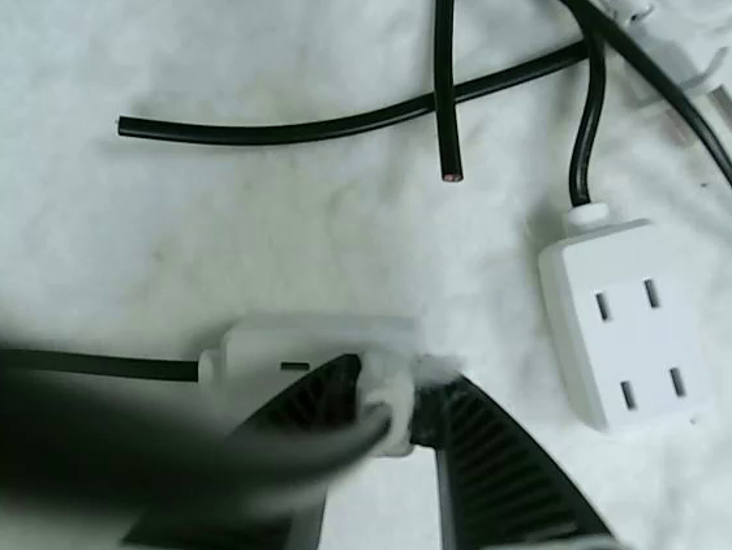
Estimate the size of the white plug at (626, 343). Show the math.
Actual span ≈ 4.8 cm
Opposite edges: (592, 204), (646, 423)
Span in the image = sqrt((646 - 592)^2 + (423 - 204)^2) = 226 px
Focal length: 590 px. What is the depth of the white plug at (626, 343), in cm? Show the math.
Distance = focal length * actual span / span in the image = 590 * 4.8 / 226 = 12.5 cm
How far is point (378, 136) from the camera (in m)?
0.133
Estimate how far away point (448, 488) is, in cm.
9.9
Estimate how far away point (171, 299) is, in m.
0.137
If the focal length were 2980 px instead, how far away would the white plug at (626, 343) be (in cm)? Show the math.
Distance = focal length * actual span / span in the image = 2980 * 4.8 / 226 = 63.3 cm
